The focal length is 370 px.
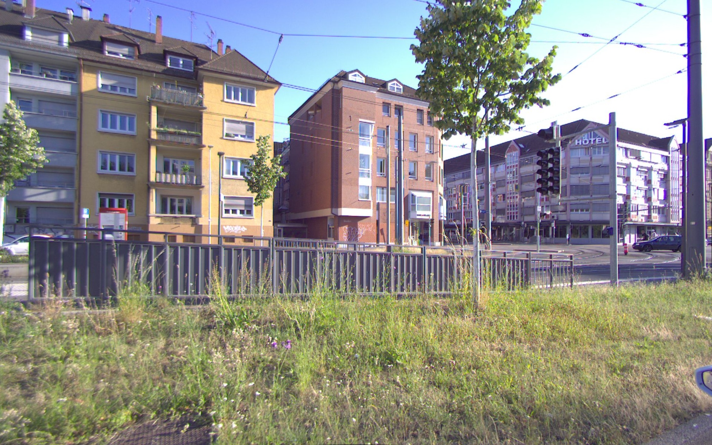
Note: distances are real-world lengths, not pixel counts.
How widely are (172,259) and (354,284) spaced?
2759mm

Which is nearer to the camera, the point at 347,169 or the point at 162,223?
the point at 162,223

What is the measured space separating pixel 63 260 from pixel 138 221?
30985mm

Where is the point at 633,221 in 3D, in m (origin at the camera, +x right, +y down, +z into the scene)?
(47.11, -0.67, 62.47)

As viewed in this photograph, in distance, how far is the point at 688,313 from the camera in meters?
6.18

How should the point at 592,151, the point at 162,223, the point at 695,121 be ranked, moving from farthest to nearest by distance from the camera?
1. the point at 592,151
2. the point at 162,223
3. the point at 695,121

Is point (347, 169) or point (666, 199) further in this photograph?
point (666, 199)

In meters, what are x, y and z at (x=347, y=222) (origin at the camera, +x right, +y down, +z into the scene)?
(-1.22, -0.25, 39.47)

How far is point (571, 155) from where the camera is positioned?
62308 mm

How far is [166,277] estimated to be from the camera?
4.87 metres

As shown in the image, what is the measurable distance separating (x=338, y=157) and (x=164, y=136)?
16165 millimetres

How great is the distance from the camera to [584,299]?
7223 millimetres

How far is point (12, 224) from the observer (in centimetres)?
2774

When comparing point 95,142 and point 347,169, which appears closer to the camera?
point 95,142

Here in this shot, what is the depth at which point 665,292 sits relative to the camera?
811 centimetres

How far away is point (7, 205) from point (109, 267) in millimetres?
33983

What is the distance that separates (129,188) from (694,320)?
35804 mm

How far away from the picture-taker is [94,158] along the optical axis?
30.1 meters

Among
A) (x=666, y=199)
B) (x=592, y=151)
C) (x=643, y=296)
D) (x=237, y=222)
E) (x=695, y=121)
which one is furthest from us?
(x=666, y=199)

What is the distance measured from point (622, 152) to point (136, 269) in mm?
75666

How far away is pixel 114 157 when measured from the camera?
101 feet

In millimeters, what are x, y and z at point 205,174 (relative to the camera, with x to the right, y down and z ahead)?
(-13241, -4228, 31517)

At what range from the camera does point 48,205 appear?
2962 cm
